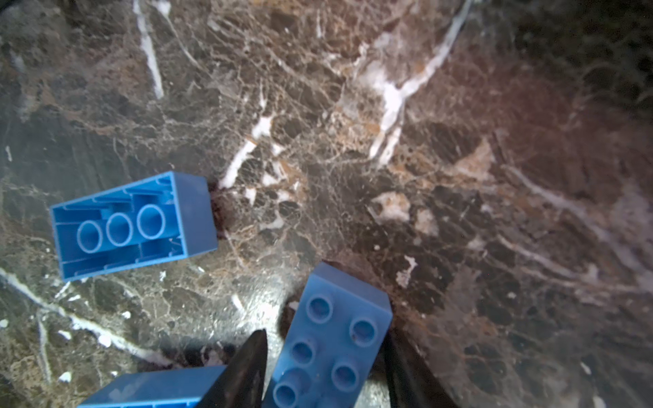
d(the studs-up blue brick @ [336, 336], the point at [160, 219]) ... 0.085 meters
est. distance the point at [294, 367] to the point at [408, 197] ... 0.075 meters
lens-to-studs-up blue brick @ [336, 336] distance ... 0.080 meters
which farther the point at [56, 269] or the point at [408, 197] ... the point at [56, 269]
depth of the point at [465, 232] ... 0.091 meters
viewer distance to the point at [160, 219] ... 0.098 meters
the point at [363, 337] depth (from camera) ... 0.079 meters
